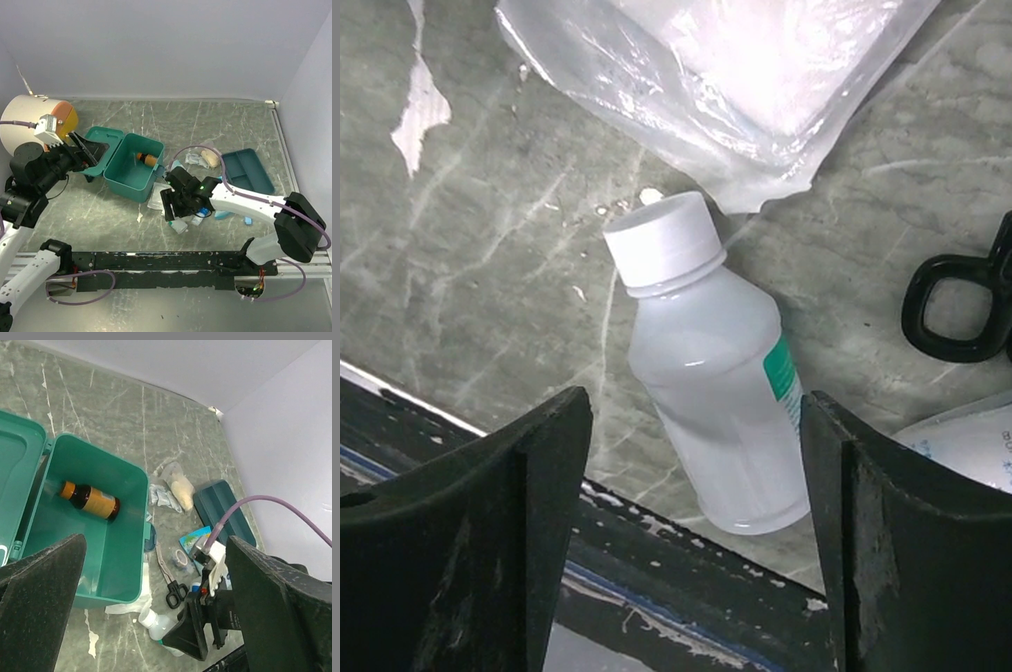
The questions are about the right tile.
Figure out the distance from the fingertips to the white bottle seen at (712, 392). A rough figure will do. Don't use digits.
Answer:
three millimetres
